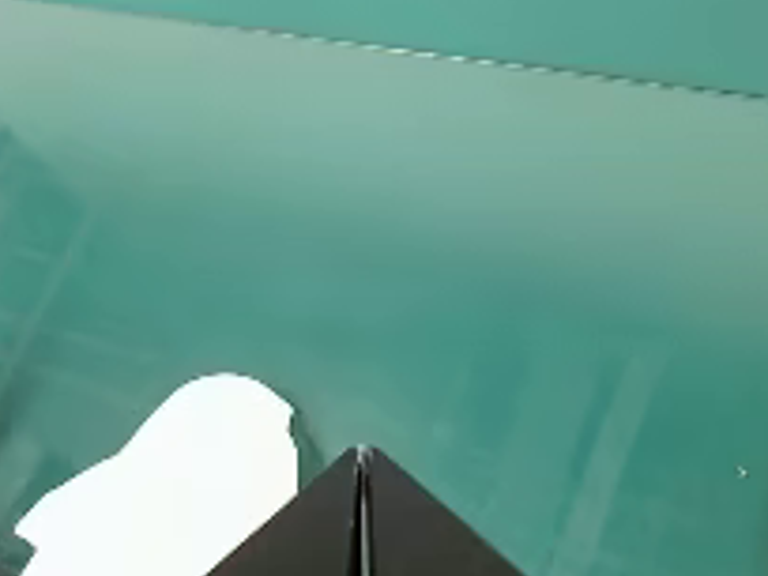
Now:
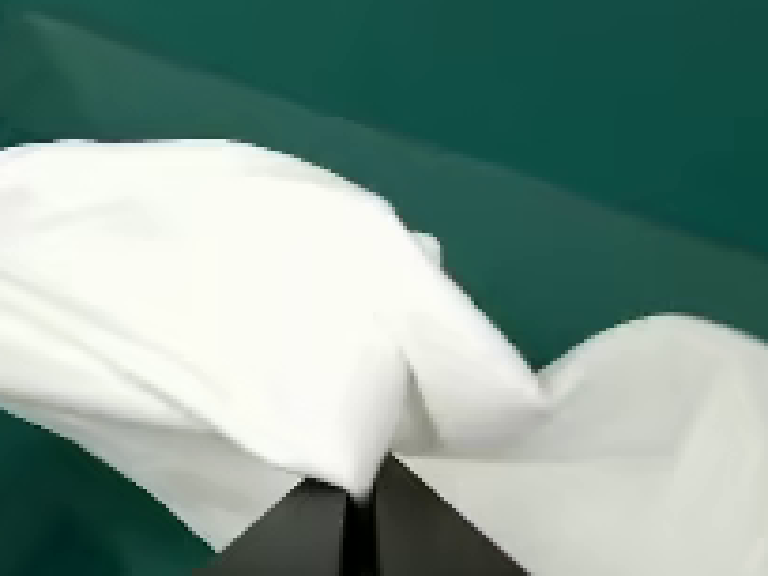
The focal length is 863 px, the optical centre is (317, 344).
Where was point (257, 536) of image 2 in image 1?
on the gripper
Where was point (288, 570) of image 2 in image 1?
on the gripper
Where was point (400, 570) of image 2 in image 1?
on the gripper
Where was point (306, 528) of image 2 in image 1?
on the gripper
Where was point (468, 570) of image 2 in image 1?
on the gripper
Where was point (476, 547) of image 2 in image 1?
on the gripper
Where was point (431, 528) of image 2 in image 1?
on the gripper
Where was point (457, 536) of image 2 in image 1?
on the gripper
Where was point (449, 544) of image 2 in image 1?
on the gripper
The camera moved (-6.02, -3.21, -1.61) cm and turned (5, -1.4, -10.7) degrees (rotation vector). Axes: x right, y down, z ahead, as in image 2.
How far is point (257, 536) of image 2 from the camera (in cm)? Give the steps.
Match in image 1: it moves with the camera, so can't triangulate
Depth ≈ 12.5 cm
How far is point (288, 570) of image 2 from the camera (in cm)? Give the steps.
Match in image 1: it moves with the camera, so can't triangulate
Depth ≈ 11.4 cm
